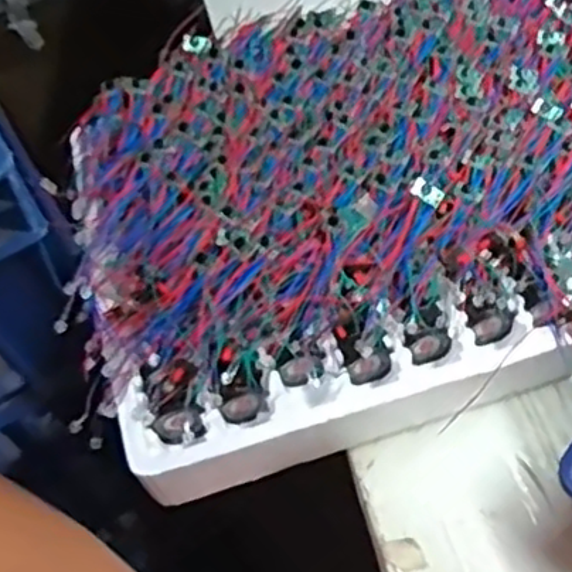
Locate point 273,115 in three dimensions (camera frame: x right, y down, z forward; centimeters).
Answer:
(-0.6, -9.8, 49.4)

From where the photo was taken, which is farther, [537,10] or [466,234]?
[537,10]

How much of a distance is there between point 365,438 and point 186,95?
0.234 m

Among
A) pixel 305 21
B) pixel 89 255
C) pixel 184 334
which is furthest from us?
pixel 305 21

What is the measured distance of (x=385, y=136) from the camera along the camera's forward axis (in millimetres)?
472

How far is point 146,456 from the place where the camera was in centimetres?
39.2

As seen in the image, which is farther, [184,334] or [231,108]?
[231,108]

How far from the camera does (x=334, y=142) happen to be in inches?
18.84

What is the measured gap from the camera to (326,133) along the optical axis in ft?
1.582

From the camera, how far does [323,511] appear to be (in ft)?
2.180

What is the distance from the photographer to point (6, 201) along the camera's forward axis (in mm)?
393

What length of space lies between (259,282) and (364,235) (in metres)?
0.061

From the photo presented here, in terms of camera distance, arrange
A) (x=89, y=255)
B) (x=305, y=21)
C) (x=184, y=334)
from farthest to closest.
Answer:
(x=305, y=21) > (x=89, y=255) > (x=184, y=334)

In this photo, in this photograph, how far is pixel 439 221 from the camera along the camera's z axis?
0.433 m

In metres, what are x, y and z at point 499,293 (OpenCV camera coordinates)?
(0.111, 0.004, 0.420)

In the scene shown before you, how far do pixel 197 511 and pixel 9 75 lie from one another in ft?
2.374

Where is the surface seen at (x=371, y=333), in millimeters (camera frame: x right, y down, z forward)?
(44, 24, 416)

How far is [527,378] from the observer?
0.407m

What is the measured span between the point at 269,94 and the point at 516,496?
27.2 cm

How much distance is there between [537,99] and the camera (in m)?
0.472

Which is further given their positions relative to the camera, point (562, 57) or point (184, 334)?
point (562, 57)
